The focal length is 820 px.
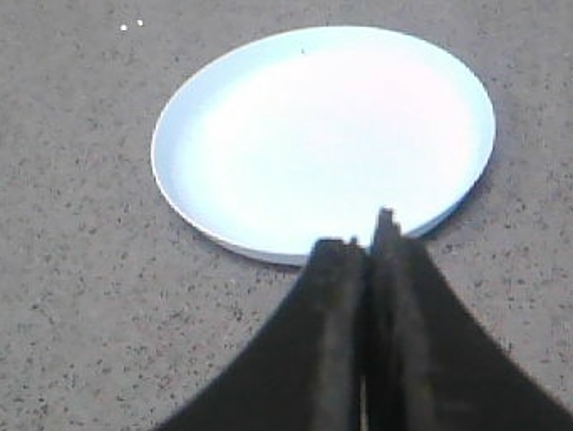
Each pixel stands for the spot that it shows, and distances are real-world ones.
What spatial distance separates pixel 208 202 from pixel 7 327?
0.354 feet

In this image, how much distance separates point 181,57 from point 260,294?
0.680 feet

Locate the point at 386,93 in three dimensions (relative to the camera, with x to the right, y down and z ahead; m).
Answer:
(0.059, -0.073, 0.484)

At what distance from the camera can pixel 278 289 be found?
398 mm

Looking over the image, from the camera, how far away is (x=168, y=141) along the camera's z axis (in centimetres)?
46.0

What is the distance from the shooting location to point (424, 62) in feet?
1.573

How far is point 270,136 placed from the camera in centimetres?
47.3

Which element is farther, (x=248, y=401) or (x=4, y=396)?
(x=4, y=396)

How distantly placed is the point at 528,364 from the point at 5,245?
266mm

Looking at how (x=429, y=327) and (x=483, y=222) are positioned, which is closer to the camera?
(x=429, y=327)

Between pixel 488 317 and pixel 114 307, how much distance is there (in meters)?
0.173

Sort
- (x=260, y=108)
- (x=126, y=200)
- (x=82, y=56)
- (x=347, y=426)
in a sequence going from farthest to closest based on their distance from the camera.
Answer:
1. (x=82, y=56)
2. (x=260, y=108)
3. (x=126, y=200)
4. (x=347, y=426)

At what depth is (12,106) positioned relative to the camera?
0.526 m

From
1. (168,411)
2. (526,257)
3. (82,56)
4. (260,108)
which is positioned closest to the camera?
(168,411)

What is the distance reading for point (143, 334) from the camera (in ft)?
1.284

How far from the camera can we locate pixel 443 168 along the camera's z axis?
43.2 cm

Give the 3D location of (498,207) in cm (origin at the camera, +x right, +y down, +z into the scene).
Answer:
(10.8, -0.4, 41.4)

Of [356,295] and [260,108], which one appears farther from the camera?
[260,108]

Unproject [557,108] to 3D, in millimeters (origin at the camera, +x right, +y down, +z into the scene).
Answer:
(156, -61, 458)

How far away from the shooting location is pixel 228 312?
393 millimetres

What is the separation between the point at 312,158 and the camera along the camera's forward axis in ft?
1.493

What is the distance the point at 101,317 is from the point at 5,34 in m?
0.275

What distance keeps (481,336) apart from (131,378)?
0.994 feet
